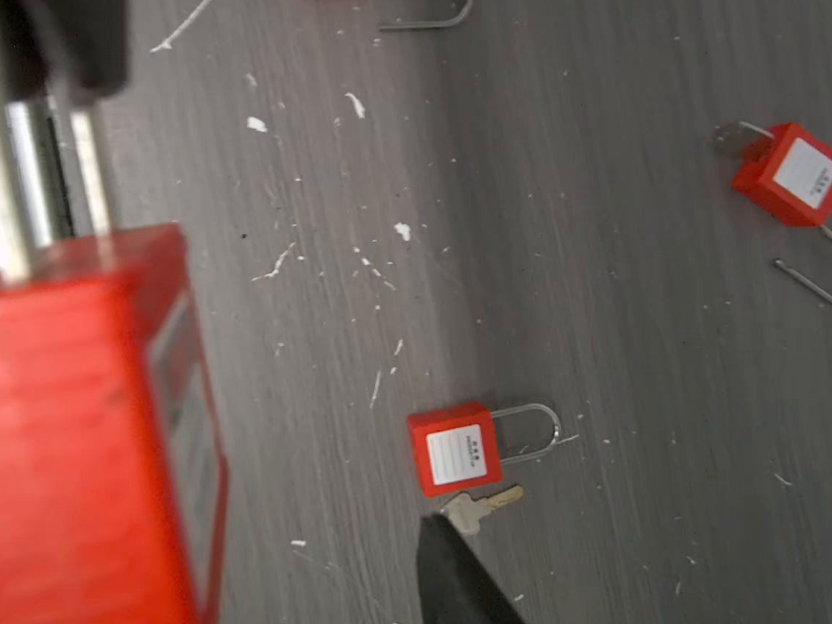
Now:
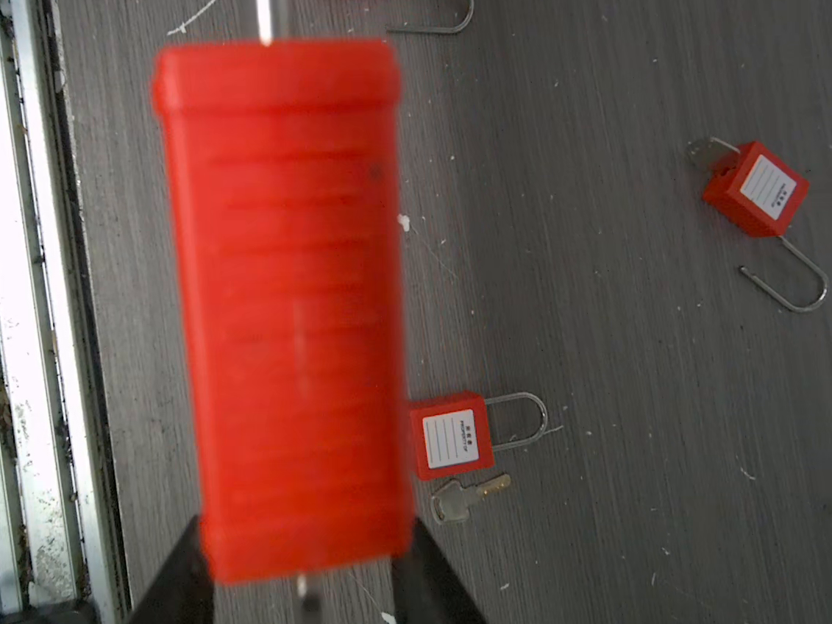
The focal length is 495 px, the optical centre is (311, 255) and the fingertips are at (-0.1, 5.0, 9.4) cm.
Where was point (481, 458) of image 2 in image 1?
[489, 473]
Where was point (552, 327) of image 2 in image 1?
[565, 334]
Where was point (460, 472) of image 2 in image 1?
[468, 487]
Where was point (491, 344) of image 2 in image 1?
[499, 354]
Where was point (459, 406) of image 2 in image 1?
[465, 421]
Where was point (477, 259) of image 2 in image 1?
[482, 266]
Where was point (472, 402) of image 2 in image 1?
[479, 416]
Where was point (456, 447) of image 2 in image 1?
[463, 462]
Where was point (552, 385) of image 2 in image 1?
[566, 394]
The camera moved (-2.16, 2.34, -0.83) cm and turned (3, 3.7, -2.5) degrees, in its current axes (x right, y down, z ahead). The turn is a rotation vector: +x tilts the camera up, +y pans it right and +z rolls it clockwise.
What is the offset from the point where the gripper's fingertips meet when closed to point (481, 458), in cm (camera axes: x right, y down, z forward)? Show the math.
Match in image 1: (489, 473)
Lens distortion: small
With the camera's turn undone = (489, 473) rotated by (-3, -3.7, 2.5) degrees = (447, 507)
Parallax in y = 507 − 458 = 49 px
Pixels from centre = 507 − 255 = 252 px
Depth = (focal length × move down − pixels from centre × move ahead) / parallax = (495 × 2.34 − 252 × (-0.83)) / 49 = (1158.3 − (-209.16)) / 49 = 1367.46 / 49 = 27.9 cm
Right of the camera ≈ 9.6 cm
Down from the camera ≈ 10.8 cm
From the fingertips = (right, down, depth) − fingertips = (9.6, 10.8, 27.9) − (-0.1, 5.0, 9.4) = (9.7, 5.8, 18.5) cm
Between the fingers? no
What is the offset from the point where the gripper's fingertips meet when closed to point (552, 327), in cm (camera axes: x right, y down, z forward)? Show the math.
Match in image 1: (565, 334)
Lens distortion: small
With the camera's turn undone = (565, 334) rotated by (-3, -3.7, 2.5) degrees = (524, 368)
Parallax in y = 368 − 327 = 41 px
Pixels from centre = 368 − 255 = 113 px
Depth = (focal length × move down − pixels from centre × move ahead) / parallax = (495 × 2.34 − 113 × (-0.83)) / 41 = (1158.3 − (-93.79)) / 41 = 1252.09 / 41 = 30.5 cm
Right of the camera ≈ 14.9 cm
Down from the camera ≈ 4.2 cm
From the fingertips = (right, down, depth) − fingertips = (14.9, 4.2, 30.5) − (-0.1, 5.0, 9.4) = (15.0, -0.8, 21.1) cm
Between the fingers? no
